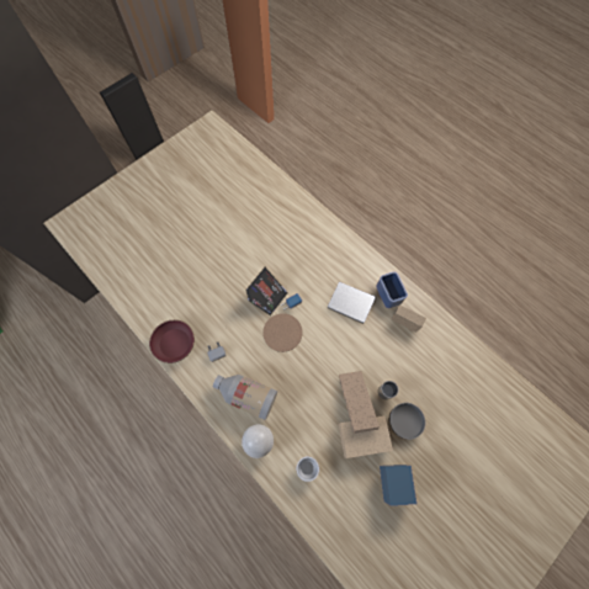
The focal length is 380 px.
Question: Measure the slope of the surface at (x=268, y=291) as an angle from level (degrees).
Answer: About 48 deg.

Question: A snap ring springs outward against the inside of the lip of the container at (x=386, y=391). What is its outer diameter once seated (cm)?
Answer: About 3.5 centimeters.

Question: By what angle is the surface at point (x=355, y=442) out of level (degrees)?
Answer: About 0 deg.

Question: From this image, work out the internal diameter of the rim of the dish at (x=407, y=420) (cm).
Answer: About 7.3 centimeters.

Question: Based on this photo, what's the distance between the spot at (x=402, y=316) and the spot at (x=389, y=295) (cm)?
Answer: About 8.2 centimeters.

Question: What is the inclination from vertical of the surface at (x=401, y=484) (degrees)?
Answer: About 90 deg.

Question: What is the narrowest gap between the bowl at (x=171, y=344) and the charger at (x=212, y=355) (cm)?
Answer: About 3.1 centimeters.

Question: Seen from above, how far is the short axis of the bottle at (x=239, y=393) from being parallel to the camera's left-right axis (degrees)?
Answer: About 68 deg.

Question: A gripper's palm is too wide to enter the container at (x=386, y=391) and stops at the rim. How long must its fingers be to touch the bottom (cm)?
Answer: About 3.9 centimeters.

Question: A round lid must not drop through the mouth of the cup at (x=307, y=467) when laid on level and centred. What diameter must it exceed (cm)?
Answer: About 4.2 centimeters.

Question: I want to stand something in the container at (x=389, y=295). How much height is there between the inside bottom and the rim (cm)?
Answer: About 4.4 centimeters.

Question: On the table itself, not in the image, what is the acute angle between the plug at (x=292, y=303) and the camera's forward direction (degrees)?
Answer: About 59 deg.

